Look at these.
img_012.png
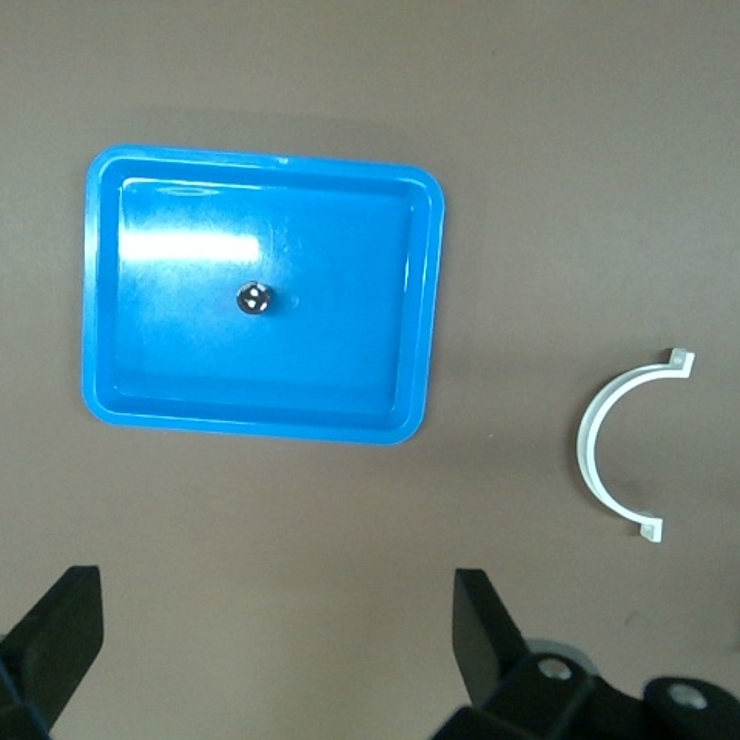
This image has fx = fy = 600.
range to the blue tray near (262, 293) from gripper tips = 16 in.
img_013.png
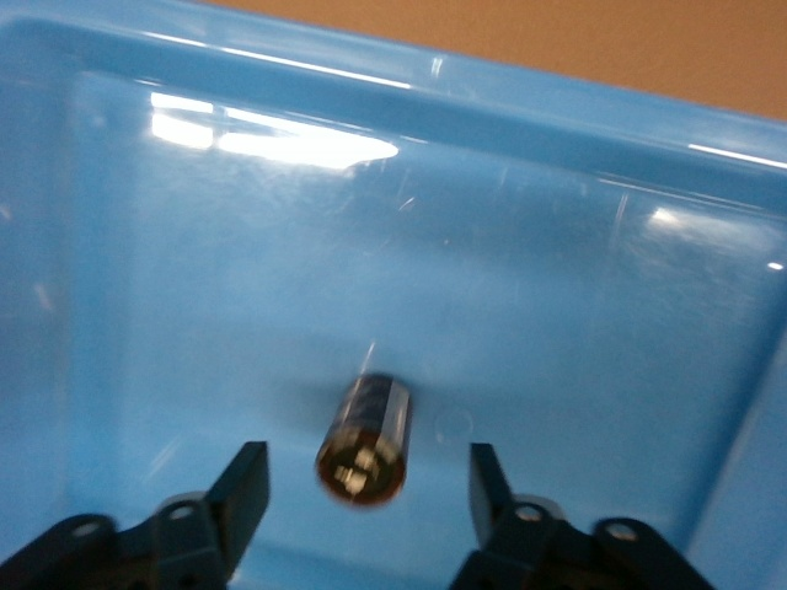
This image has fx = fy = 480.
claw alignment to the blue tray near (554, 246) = 3 in right and 3 in up.
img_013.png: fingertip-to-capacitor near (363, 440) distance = 1 in.
